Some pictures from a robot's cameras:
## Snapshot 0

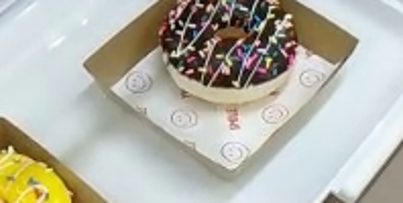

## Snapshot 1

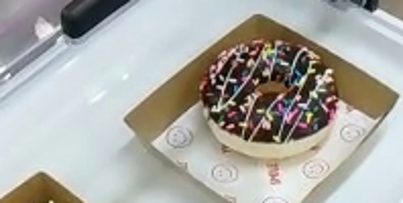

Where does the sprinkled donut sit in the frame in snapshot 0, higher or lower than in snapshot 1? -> higher
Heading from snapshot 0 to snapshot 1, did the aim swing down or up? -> up
